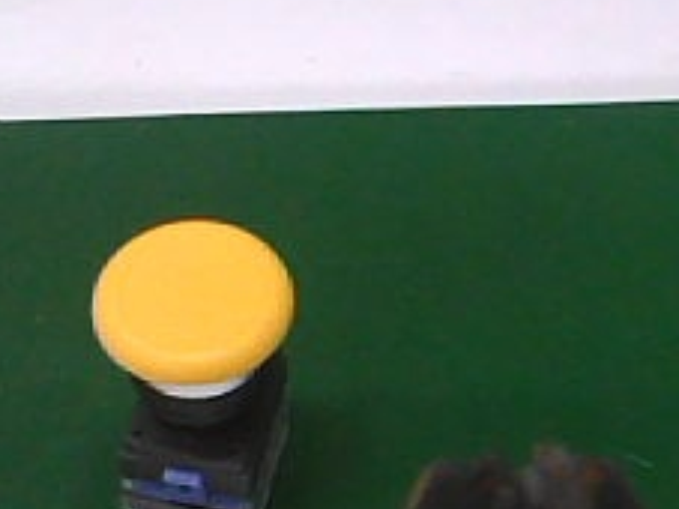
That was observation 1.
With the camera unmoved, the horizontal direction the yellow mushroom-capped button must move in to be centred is right.
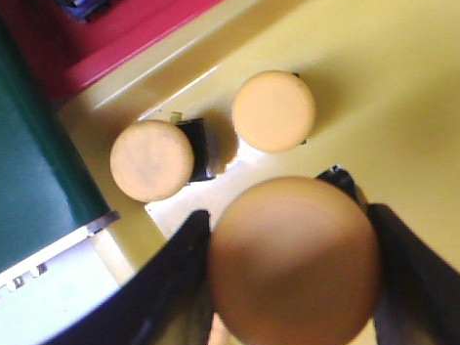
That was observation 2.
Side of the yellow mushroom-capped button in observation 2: left.
